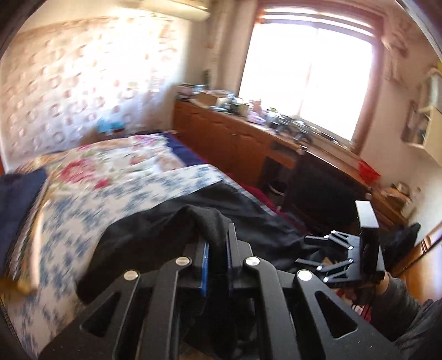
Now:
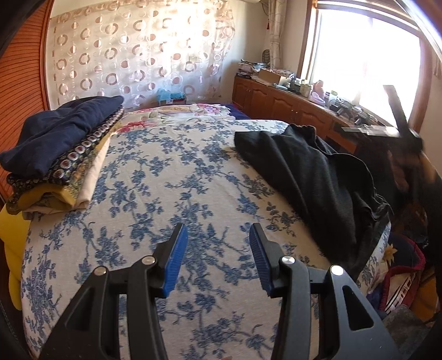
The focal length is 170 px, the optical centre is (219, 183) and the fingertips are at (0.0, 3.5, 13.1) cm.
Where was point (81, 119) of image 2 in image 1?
[13, 211]
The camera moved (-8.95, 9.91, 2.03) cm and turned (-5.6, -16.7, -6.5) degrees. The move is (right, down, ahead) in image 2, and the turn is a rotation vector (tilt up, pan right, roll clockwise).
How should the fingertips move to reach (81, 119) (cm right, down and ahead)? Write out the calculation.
Same point in image 1: (13, 211)
Lens distortion: too large to triangulate
Estimated depth ≈ 18.7 cm
Right of the camera ≈ -21.9 cm
Down from the camera ≈ -10.2 cm
Offset = (right, down, depth) − fingertips = (-21.9, -10.2, 18.7) − (0.0, 3.5, 13.1) = (-21.9, -13.7, 5.6) cm
If I closed now, would that point be between the fingertips? no
